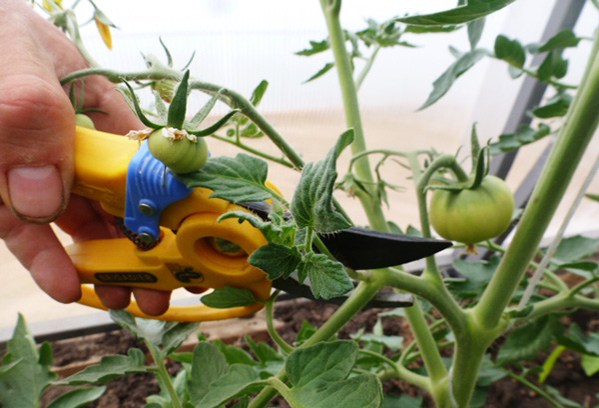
front-most of the green tomato at 472,211, the tomato leaf at 233,178	tomato leaf
the green tomato at 472,211 tip-to-tip length (mm)	32
the serrated green leaf at 320,192 est. width (mm)	17
viewer distance to the serrated green leaf at 320,192 (mm)	162
straight-line distance the shear spring at 135,236 to the serrated green leaf at 320,192 (mm)	94
